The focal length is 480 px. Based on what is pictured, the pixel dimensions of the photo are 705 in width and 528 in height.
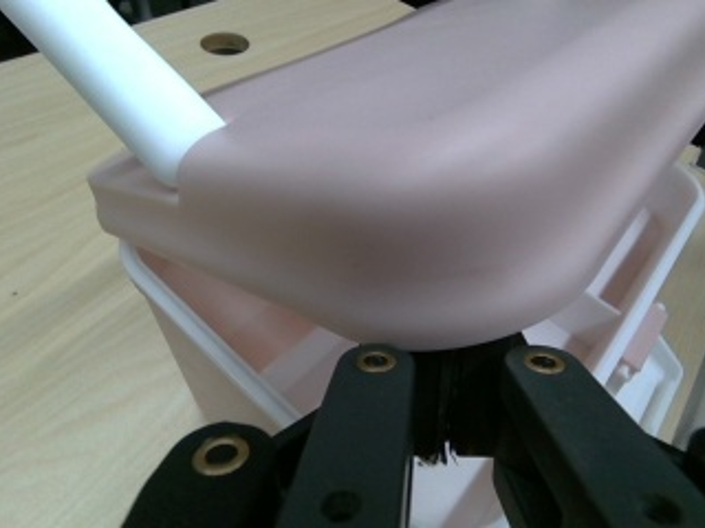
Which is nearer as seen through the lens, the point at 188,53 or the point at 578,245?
the point at 578,245

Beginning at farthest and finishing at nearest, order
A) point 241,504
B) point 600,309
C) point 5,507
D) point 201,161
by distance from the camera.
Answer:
point 5,507 → point 600,309 → point 201,161 → point 241,504

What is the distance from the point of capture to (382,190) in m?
0.07

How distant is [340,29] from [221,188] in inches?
20.83

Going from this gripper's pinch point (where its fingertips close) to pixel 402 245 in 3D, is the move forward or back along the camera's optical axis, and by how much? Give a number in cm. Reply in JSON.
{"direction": "back", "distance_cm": 3.8}

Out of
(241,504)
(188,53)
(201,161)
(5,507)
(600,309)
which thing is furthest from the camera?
(188,53)

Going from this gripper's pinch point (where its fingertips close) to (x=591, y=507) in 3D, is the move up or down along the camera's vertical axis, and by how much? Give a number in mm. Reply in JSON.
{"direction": "down", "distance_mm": 18}

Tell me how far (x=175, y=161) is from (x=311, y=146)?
3.7 cm

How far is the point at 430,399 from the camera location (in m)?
0.08

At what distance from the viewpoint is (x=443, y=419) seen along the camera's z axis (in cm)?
8.3

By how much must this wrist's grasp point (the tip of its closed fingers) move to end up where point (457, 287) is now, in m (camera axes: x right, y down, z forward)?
(-0.002, -0.004, -0.036)

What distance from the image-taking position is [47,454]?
0.25 metres

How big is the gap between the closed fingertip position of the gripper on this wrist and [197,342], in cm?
6.6

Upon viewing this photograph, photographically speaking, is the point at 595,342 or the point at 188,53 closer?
the point at 595,342

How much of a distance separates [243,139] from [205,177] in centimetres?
1.1

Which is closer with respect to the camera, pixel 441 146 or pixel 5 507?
pixel 441 146

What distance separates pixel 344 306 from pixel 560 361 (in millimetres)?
37

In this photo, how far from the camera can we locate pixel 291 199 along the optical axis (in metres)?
0.08

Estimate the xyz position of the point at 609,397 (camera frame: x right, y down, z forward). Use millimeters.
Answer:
(35, 18, 63)

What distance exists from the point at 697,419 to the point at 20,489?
0.44m

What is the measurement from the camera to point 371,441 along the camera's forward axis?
0.188 feet

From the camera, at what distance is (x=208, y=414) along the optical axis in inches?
9.84

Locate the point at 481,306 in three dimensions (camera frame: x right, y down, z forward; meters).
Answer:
(0.021, 0.007, 0.077)

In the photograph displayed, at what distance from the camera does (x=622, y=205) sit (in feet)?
0.30

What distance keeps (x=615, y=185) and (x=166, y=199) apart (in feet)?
0.32

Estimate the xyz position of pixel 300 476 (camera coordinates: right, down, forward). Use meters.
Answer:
(-0.006, 0.023, 0.053)

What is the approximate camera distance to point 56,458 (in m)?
0.24
